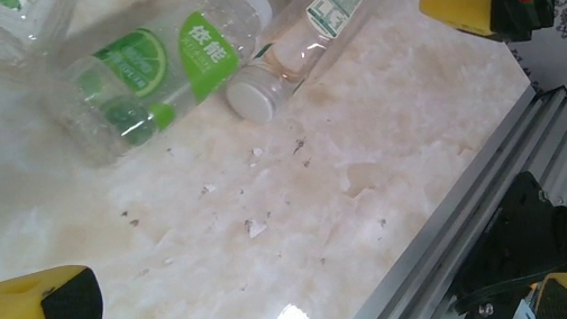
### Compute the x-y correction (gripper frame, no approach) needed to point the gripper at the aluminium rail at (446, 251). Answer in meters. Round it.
It's 0.12 m to the right and 0.21 m down.

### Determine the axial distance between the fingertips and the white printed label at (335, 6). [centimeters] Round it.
Around 29 cm to go.

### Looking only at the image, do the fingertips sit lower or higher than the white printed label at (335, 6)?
The fingertips are lower in the image.

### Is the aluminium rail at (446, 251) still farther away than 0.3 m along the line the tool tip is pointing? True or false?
false

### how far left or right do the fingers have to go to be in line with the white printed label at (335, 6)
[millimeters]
It comes to 13 mm to the right.

